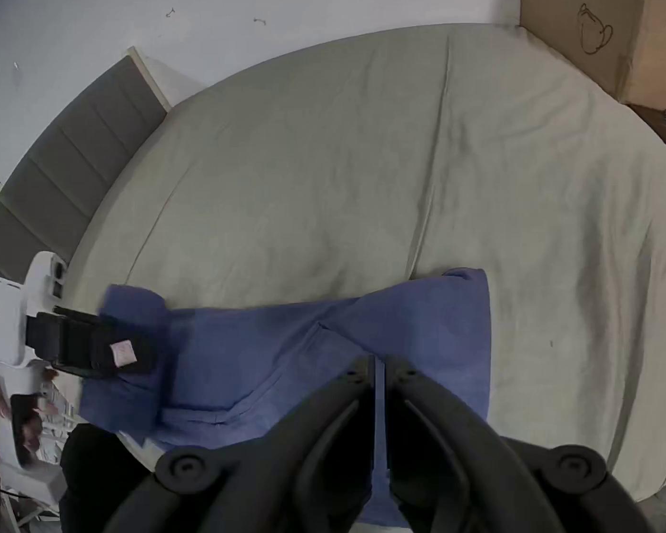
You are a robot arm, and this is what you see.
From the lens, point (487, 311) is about 18 cm away.
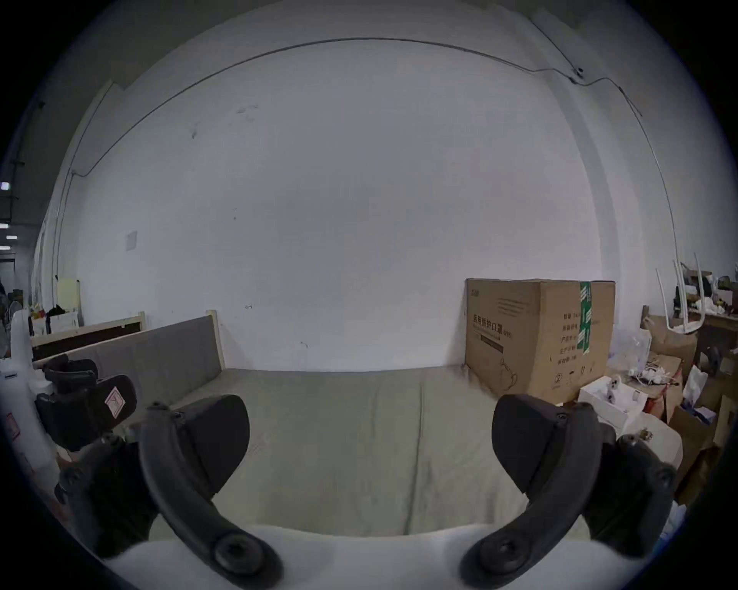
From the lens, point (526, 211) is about 109 cm away.
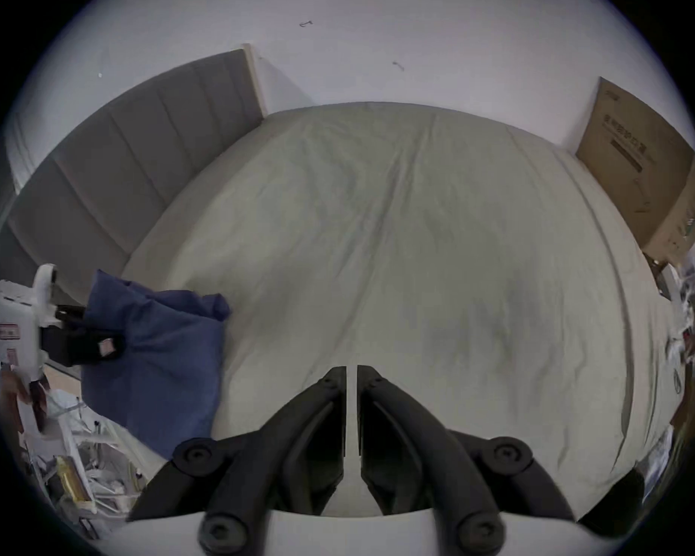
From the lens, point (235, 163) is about 45 cm away.
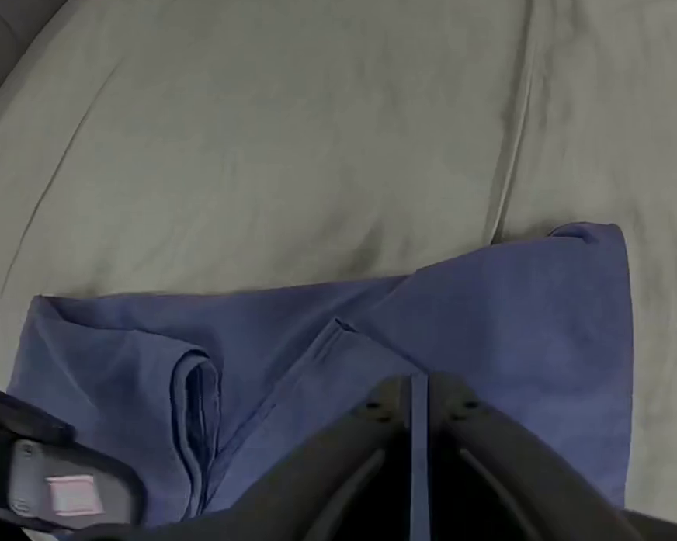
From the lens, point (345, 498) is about 7 cm away.
